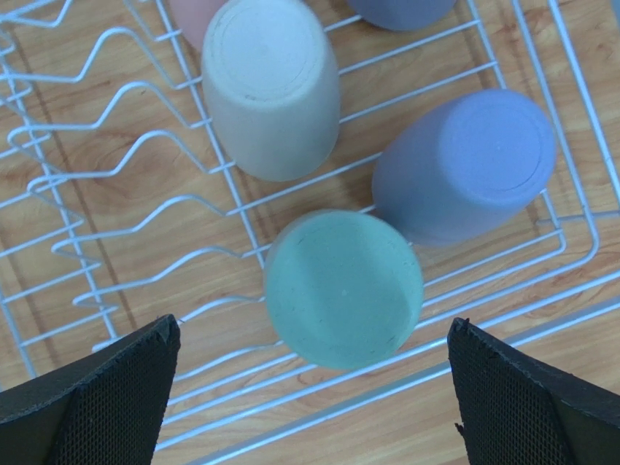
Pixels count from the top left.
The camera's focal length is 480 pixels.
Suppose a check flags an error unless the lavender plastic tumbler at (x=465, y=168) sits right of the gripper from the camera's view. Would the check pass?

yes

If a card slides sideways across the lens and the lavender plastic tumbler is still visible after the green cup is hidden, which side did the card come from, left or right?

left

